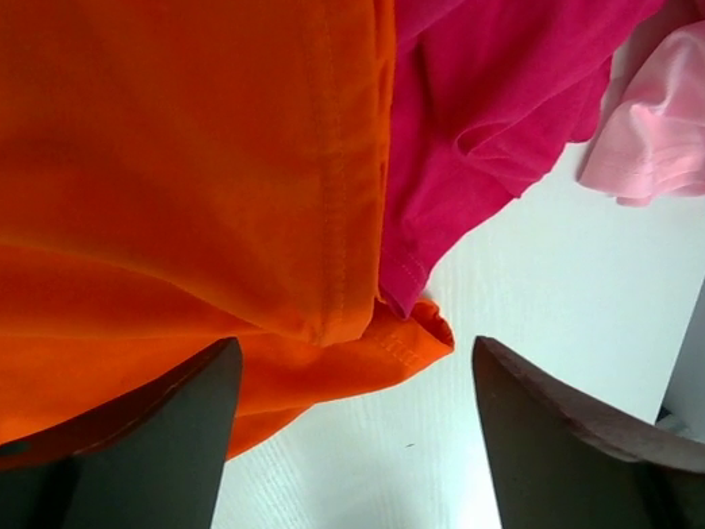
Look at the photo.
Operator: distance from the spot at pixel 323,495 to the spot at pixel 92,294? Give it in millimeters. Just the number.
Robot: 201
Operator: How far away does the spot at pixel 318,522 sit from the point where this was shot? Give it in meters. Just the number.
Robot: 0.324
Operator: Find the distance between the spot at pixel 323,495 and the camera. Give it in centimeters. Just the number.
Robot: 31.0
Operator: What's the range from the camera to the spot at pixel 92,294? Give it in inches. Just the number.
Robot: 6.7
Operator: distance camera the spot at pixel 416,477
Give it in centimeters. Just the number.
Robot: 33.9
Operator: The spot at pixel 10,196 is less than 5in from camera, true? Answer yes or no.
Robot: no
